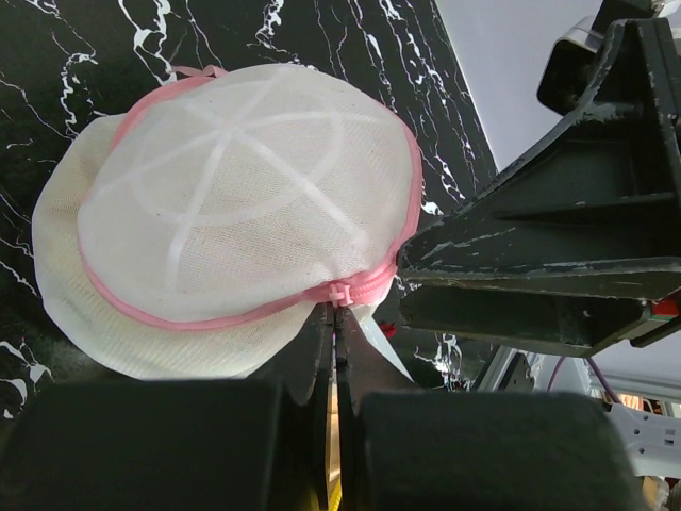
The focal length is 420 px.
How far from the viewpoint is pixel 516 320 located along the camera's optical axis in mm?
173

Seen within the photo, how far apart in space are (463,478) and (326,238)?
0.11 metres

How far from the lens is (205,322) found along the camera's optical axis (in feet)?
0.49

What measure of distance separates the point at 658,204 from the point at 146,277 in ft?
0.55

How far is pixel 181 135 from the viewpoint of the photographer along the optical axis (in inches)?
6.49

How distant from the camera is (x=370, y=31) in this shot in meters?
0.44

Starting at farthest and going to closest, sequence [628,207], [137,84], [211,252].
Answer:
[137,84]
[211,252]
[628,207]

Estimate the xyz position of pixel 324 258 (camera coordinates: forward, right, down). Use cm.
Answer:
(13.9, -0.6, 0.0)

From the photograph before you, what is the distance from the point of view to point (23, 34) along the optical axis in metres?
0.24

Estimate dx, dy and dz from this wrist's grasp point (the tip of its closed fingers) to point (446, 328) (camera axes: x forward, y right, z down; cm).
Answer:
(2.5, 4.6, 1.0)

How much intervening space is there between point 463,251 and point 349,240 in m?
0.04

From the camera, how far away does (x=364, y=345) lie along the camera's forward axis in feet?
0.34

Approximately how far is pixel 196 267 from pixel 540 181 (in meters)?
0.12

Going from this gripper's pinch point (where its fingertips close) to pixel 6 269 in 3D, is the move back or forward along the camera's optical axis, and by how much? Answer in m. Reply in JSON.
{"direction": "forward", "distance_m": 0.078}

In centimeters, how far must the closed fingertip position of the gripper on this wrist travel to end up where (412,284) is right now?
32.7

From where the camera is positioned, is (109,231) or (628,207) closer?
(628,207)

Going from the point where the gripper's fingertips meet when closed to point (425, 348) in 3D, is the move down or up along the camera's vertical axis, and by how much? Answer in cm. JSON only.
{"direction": "down", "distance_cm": 8.4}

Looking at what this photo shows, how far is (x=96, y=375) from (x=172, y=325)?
147mm

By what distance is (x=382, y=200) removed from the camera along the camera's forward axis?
15.1 centimetres

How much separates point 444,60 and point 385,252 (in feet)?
1.55

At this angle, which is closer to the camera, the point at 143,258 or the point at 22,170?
the point at 143,258

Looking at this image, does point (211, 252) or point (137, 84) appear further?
point (137, 84)

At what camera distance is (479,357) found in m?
0.56

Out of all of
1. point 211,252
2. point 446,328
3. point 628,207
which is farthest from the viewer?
point 446,328

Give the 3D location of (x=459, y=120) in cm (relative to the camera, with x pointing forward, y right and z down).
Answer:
(54.6, 15.5, -18.3)

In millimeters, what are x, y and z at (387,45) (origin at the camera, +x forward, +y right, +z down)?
(454, 50, -236)

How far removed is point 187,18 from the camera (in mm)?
302
